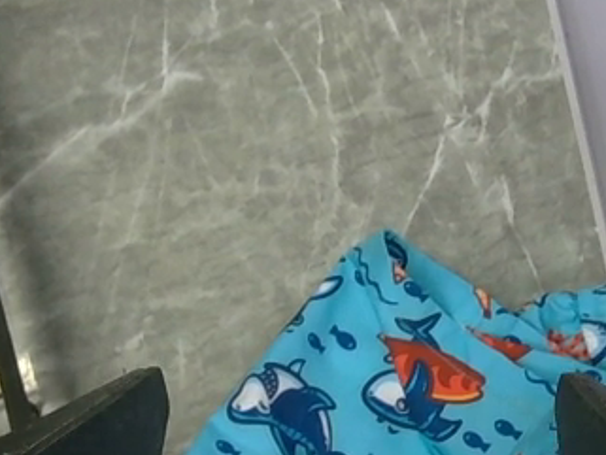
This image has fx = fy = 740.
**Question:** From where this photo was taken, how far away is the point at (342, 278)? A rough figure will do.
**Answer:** That's 44 cm.

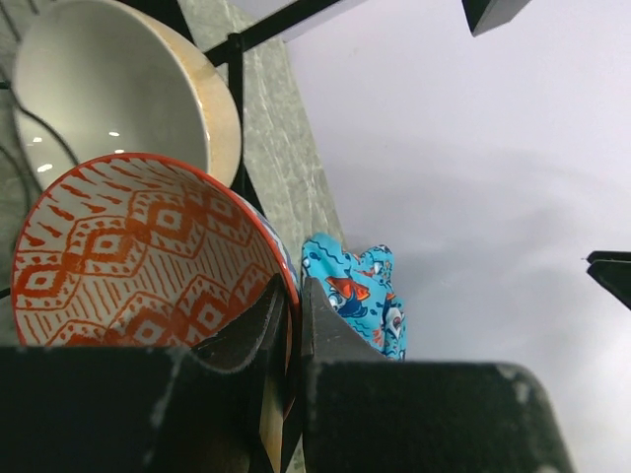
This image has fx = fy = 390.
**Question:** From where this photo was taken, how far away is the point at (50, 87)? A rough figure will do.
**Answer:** That's 19 cm.

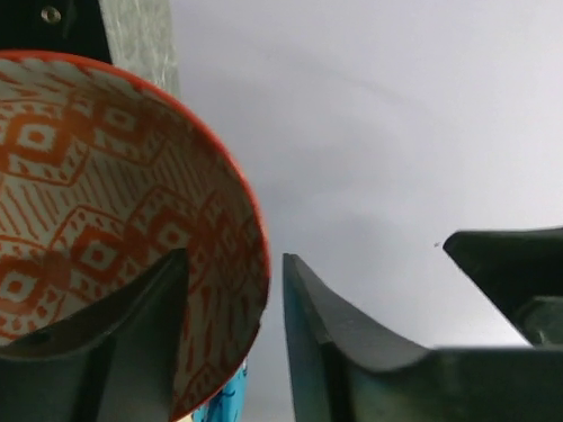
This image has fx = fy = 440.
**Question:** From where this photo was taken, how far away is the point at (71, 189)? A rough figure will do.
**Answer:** That's 14 cm.

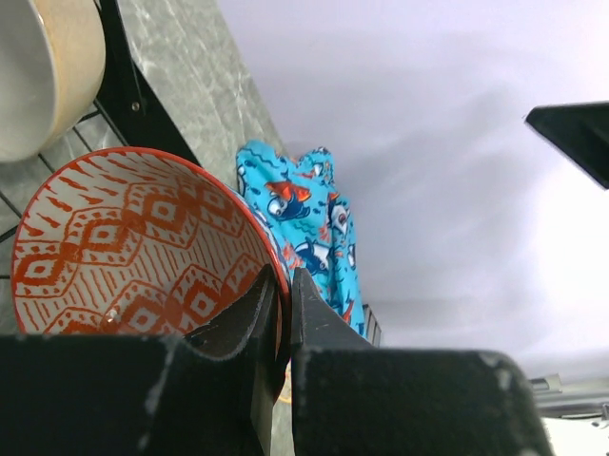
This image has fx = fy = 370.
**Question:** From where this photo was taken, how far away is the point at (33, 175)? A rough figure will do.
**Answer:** That's 24 cm.

